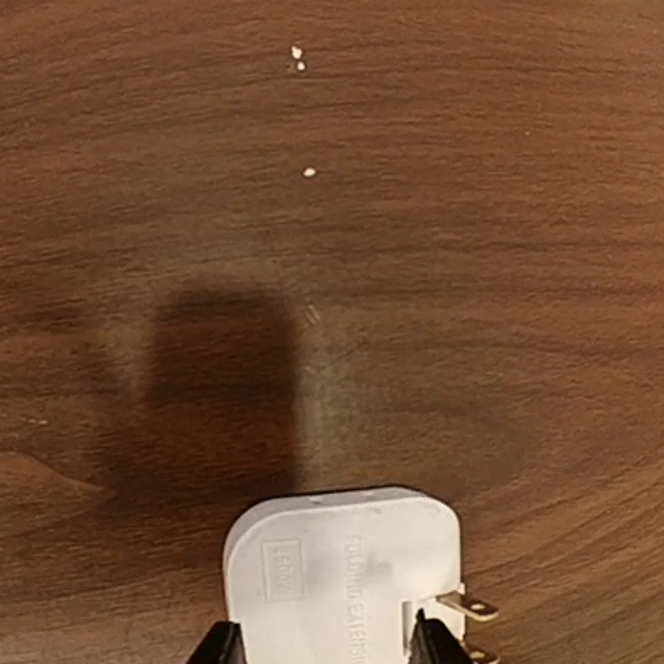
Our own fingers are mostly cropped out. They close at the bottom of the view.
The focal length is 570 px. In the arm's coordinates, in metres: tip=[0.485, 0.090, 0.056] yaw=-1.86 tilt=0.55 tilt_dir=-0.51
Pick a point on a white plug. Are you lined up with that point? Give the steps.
White plug: at (336, 592)
Spot straight below the gripper: (311, 604)
Offset right in the picture ~ 0.005 m
Offset up in the picture ~ 0.003 m
Picture right, in the arm's axes = (cos(yaw), sin(yaw)) = (cos(-1.86), sin(-1.86)) = (-0.285, -0.958)
Picture up, in the arm's axes = (-sin(yaw), cos(yaw)) = (0.958, -0.285)
Move = offset right * picture right + offset up * picture up = 0.005 * (-0.285, -0.958) + 0.003 * (0.958, -0.285) = (0.001, -0.006) m
Goal = tip + move = (0.485, 0.090) + (0.001, -0.006) = (0.486, 0.084) m
Distance to move = sqrt(0.001**2 + (-0.006)**2) = 0.006 m
Lined up (within 0.02 m)? 0.006 < 0.02, so yes
